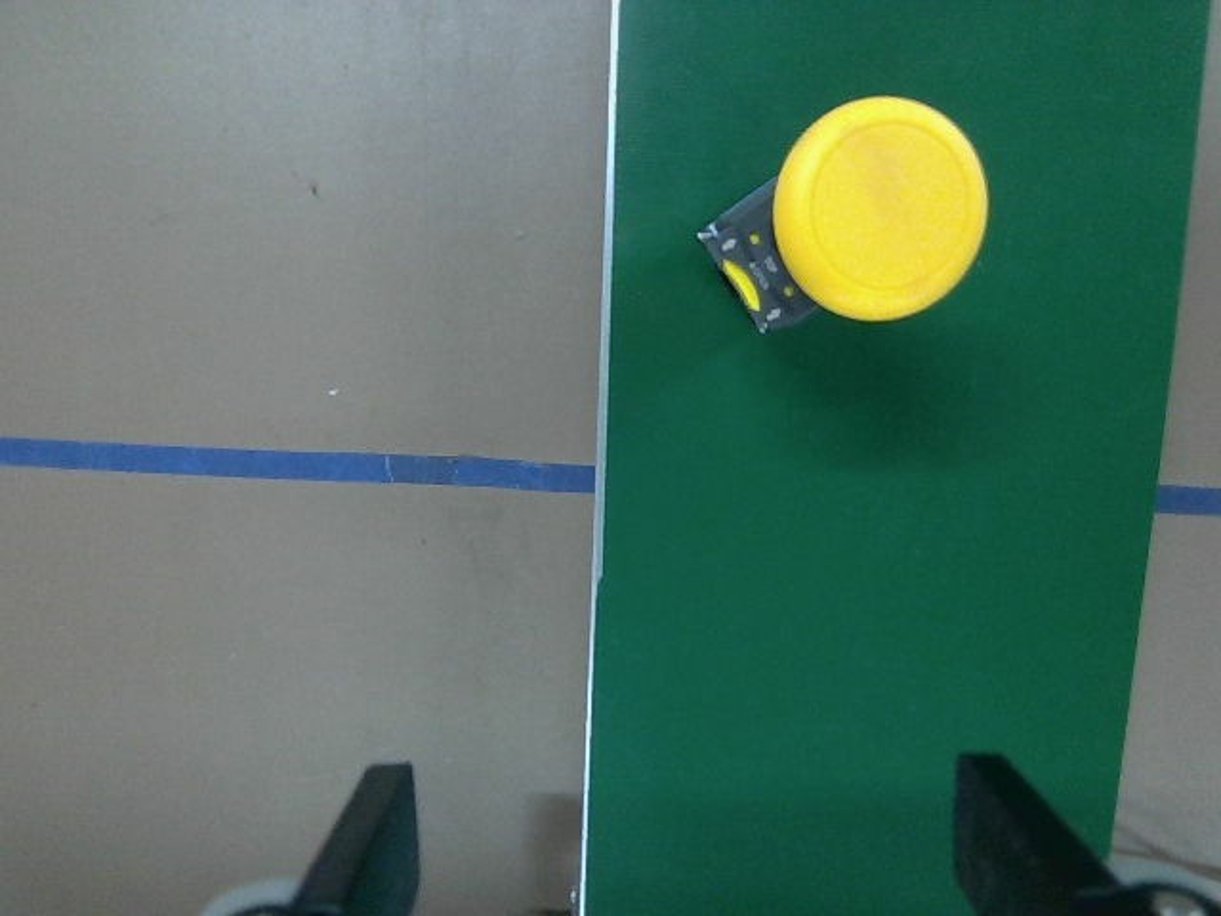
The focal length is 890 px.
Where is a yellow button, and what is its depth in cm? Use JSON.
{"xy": [880, 218], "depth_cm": 16.0}
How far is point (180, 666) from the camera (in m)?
0.318
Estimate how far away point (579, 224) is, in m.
0.297
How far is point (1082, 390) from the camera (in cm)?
23.5
